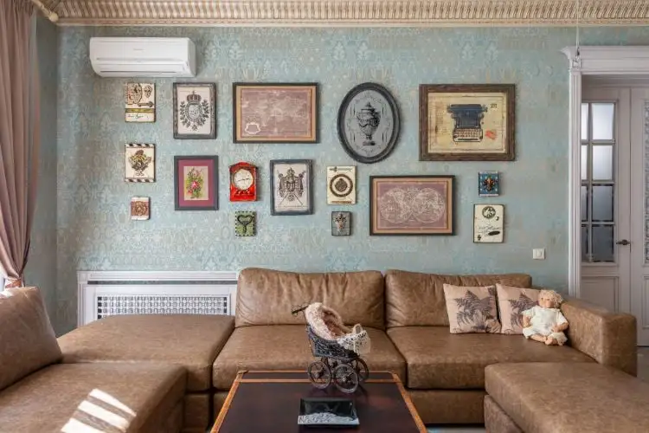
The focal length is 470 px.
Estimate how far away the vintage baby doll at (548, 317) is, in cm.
298.2
